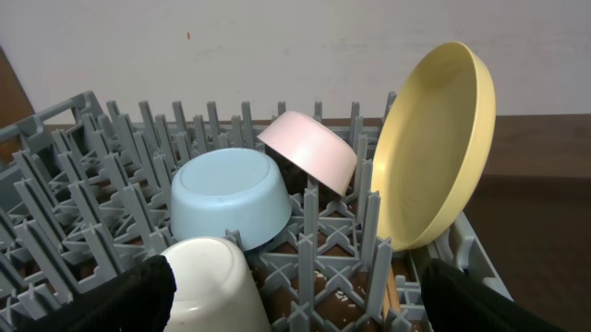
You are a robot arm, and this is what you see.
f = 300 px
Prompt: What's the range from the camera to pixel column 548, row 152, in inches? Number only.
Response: 18.8

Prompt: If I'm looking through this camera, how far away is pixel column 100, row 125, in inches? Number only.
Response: 19.2

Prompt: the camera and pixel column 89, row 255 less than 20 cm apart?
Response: No

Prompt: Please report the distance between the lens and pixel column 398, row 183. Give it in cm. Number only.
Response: 31.7

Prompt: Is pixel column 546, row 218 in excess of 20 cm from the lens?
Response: Yes

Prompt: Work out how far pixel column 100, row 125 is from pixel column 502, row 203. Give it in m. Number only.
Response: 0.602

